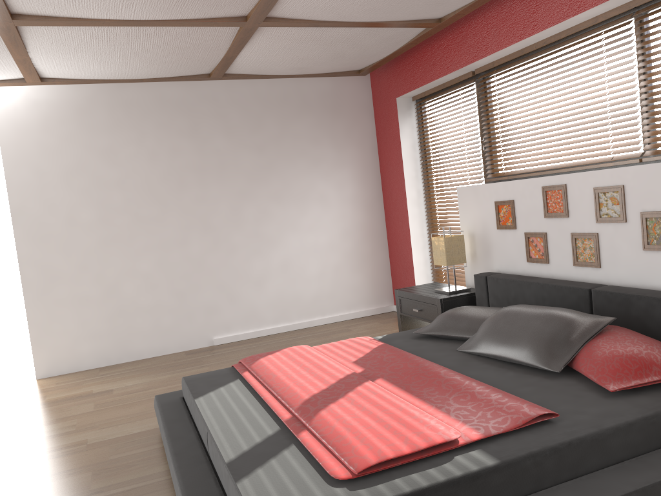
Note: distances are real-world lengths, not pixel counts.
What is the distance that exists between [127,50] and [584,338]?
323 cm

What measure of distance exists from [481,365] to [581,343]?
0.48m

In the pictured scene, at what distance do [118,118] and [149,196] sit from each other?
72cm

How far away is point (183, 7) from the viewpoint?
3146mm

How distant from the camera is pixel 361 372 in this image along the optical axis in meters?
2.83

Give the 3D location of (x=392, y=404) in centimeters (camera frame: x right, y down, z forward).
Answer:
(25, 62, 228)

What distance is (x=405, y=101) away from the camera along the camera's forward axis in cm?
542

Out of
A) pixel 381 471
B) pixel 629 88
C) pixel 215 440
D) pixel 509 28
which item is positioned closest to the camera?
pixel 381 471

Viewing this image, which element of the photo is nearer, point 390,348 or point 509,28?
point 390,348

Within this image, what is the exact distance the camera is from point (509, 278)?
376cm

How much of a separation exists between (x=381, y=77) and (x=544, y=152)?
2.19m

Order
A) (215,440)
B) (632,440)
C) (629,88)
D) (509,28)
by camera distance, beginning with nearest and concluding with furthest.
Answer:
(632,440) < (215,440) < (629,88) < (509,28)

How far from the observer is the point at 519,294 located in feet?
12.0

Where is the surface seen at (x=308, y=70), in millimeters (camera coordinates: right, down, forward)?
(-191, -1524, 4922)

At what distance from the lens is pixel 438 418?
215 cm

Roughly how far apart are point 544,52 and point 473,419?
2790mm

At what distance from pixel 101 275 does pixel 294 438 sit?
11.1 ft

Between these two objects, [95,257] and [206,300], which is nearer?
[95,257]

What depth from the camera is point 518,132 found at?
417 centimetres

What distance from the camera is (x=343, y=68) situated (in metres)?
5.04

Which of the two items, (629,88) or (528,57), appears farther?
(528,57)

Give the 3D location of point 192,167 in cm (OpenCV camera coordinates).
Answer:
(-126, -73, 522)

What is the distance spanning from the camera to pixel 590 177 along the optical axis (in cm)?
324
